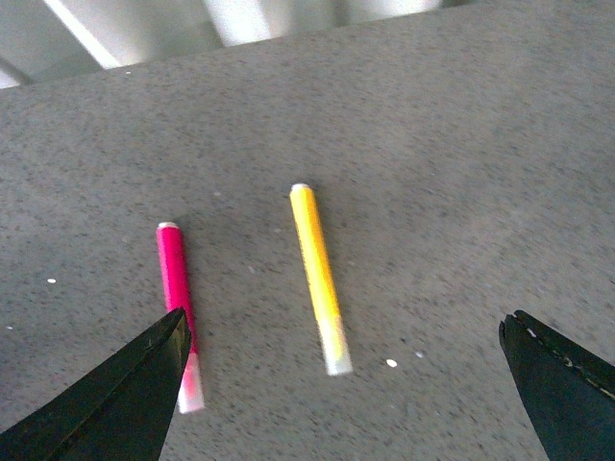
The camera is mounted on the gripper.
[request] The pink pen within 0.38 metres of the fingers' ends?
[reply] Yes.
[request] Looking at this frame, how far are the fingertips from the yellow marker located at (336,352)?
[reply] Looks like 0.155 metres.
